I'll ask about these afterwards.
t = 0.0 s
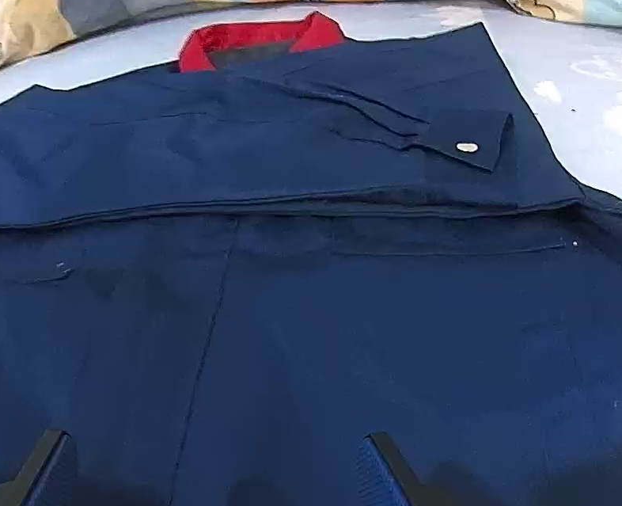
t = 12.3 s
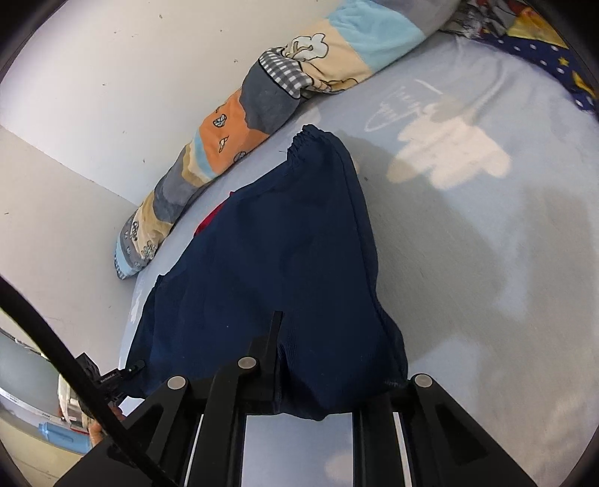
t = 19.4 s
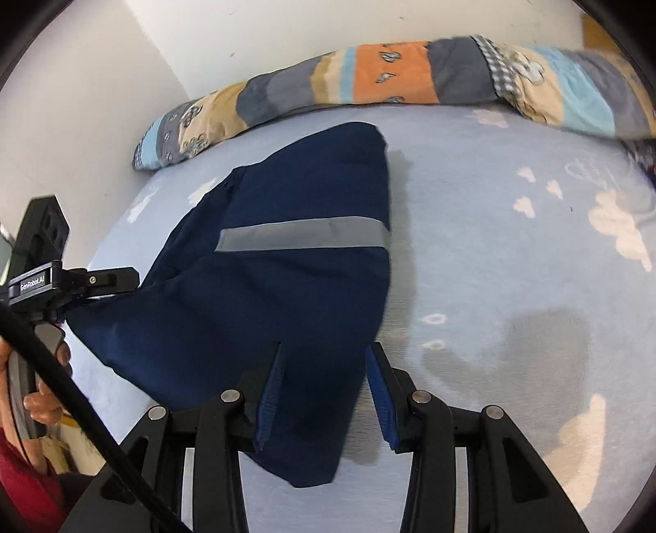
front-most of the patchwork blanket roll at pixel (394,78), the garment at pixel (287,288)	The garment.
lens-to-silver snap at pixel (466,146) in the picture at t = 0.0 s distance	11 inches.
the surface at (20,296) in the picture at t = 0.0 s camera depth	10 inches.
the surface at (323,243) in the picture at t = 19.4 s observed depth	8 inches.
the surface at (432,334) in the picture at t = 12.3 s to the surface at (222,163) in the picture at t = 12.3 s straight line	22 inches.
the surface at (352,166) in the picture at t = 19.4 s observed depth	9 inches.
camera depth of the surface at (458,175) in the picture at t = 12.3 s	6 inches.
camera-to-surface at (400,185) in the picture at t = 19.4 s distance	11 inches.
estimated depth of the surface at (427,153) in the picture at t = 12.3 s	7 inches.
